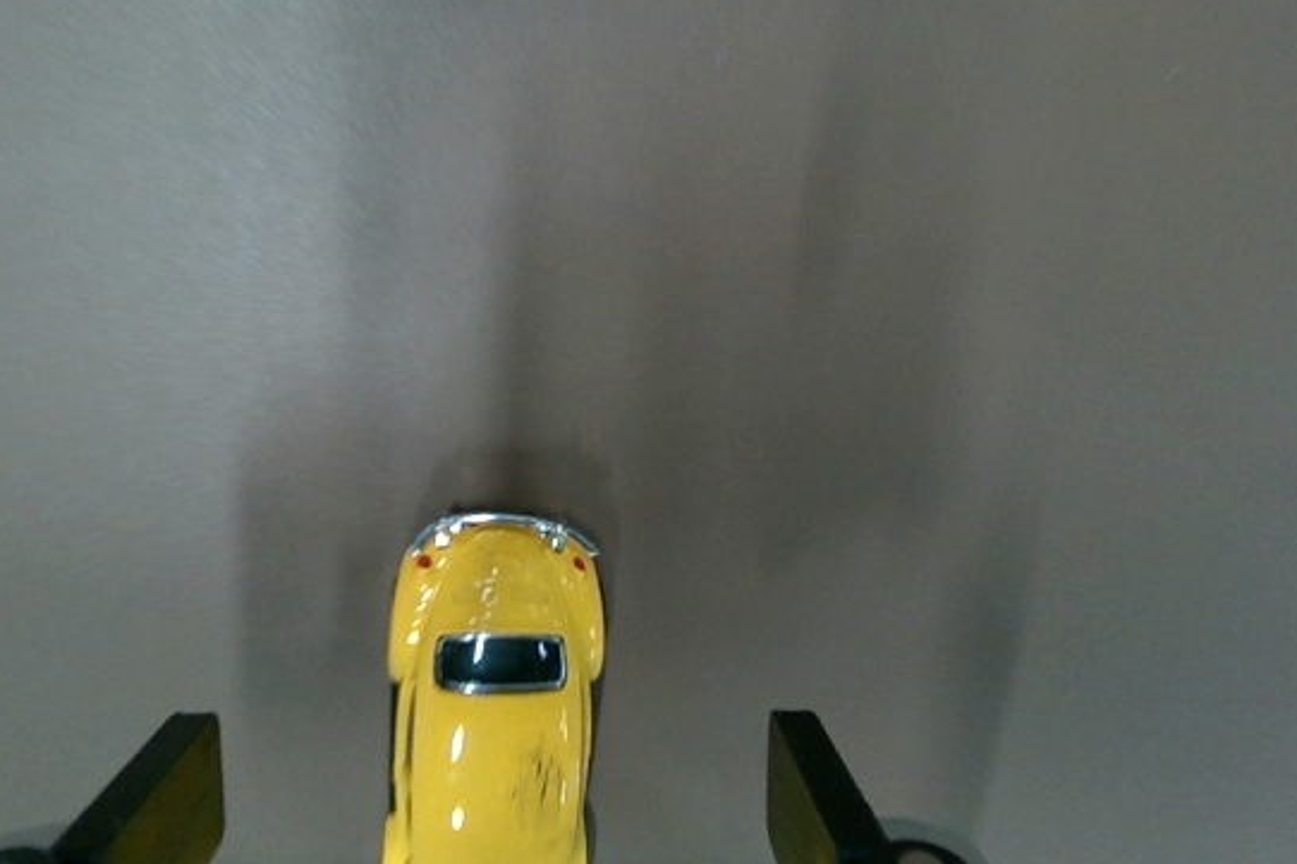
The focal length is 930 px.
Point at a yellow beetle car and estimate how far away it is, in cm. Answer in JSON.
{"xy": [496, 628], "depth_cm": 17.6}
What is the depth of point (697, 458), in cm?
21.5
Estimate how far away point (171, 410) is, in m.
0.20
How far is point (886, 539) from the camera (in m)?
0.22
